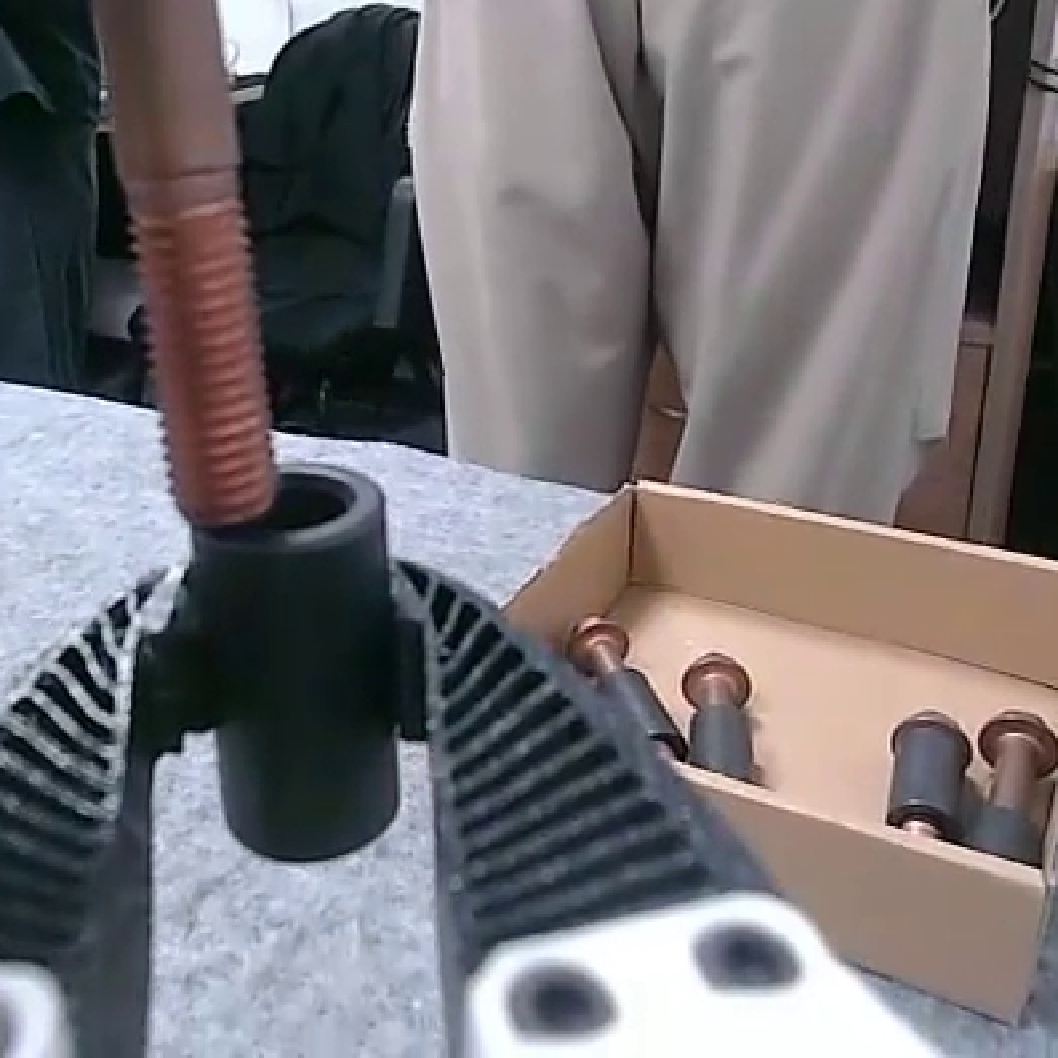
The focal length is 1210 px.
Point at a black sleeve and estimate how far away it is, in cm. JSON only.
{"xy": [305, 662], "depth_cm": 12.1}
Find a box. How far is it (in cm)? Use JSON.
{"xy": [846, 846], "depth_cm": 27.2}
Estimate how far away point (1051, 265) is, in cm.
114.8
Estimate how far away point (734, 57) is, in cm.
63.4
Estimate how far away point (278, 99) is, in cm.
180.5
